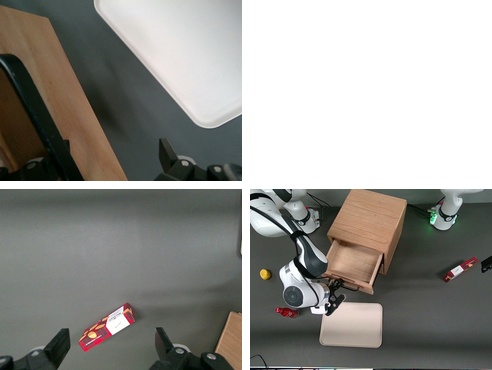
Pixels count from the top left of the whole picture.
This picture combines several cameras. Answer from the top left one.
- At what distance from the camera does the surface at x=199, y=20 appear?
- 28.5 centimeters
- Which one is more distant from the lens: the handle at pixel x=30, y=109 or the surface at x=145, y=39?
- The surface at x=145, y=39
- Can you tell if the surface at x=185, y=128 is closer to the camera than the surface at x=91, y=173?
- No
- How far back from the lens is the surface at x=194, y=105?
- 32.7 centimeters
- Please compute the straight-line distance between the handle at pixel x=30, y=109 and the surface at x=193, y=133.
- 34.5 centimeters
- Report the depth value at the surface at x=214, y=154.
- 33.7 centimeters
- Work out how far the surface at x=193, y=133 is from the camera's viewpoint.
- 34.3 centimeters
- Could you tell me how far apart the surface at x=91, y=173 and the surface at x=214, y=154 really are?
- 30.4 centimeters
